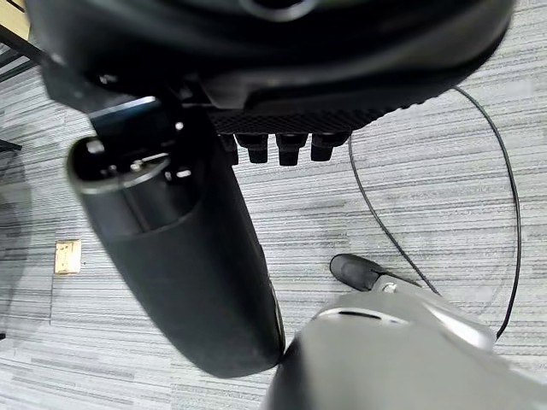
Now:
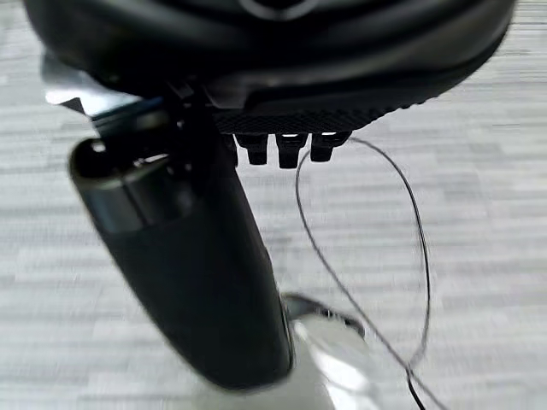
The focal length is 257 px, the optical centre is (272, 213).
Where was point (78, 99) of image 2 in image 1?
on the gripper
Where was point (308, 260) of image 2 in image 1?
[363, 224]
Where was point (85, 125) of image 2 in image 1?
hidden
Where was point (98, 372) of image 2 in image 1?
hidden
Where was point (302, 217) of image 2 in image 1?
[356, 177]
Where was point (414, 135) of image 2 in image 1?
[507, 61]
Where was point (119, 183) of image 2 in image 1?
on the gripper
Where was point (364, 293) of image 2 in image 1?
[429, 258]
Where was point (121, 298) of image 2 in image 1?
hidden
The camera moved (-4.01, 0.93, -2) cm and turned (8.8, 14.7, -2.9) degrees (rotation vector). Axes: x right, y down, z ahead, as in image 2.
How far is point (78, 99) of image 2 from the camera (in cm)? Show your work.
Match in image 1: it moves with the camera, so can't triangulate
Depth ≈ 5.5 cm
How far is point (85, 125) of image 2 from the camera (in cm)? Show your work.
Match in image 1: hidden, so can't triangulate
Depth ≈ 83.9 cm
